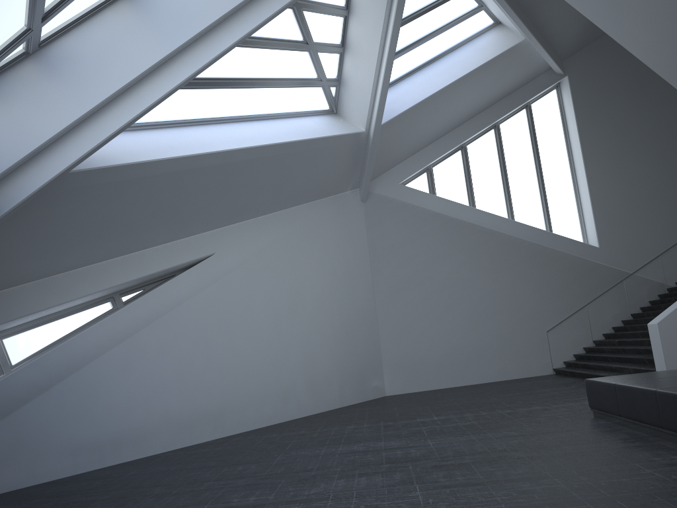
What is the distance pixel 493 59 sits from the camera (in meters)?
17.0

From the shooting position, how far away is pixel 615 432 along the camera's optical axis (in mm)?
7478

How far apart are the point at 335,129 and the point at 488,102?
20.9 feet

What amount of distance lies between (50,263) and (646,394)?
28.5 ft

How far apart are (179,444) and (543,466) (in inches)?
264

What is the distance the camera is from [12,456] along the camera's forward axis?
8142 millimetres

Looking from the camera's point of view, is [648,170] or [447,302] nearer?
[447,302]

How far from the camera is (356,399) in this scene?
1512 centimetres

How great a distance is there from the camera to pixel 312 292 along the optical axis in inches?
568

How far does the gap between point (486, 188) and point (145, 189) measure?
1198 centimetres

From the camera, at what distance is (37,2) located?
6755mm

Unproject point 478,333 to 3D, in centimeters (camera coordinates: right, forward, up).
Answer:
(414, 1727, -233)

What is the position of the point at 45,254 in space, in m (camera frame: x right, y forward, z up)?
(-4.55, 9.11, -0.02)

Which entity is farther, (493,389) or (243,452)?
(493,389)

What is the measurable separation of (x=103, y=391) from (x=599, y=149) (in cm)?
1681

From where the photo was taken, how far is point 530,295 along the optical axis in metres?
17.8

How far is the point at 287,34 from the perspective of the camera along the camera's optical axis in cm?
1243

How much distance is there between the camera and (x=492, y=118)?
61.2 ft

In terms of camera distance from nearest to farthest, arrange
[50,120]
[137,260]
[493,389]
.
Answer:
[50,120], [137,260], [493,389]

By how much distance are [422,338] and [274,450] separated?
8.51 meters

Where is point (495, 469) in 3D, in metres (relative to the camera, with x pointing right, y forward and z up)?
(1.66, 6.19, -2.28)

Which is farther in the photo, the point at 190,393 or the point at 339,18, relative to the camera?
the point at 339,18

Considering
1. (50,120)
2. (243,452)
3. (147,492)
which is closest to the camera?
(147,492)
